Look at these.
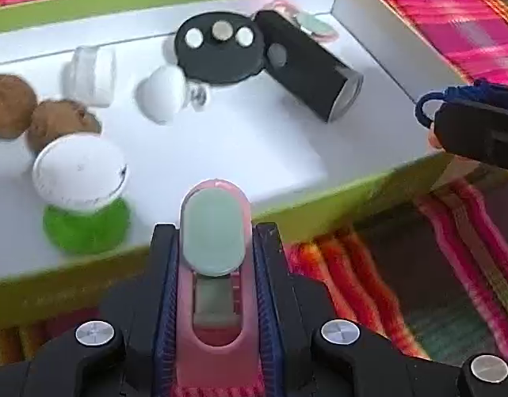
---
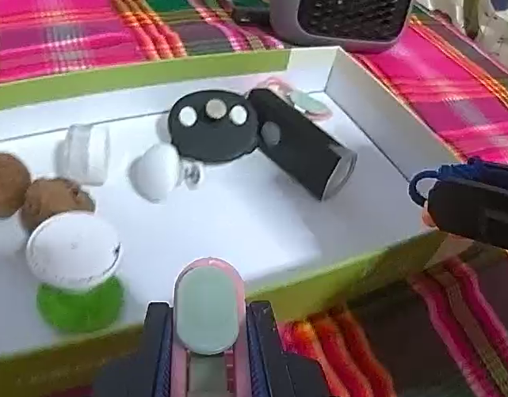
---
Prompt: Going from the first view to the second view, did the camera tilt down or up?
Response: up

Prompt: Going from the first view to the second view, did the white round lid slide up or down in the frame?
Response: down

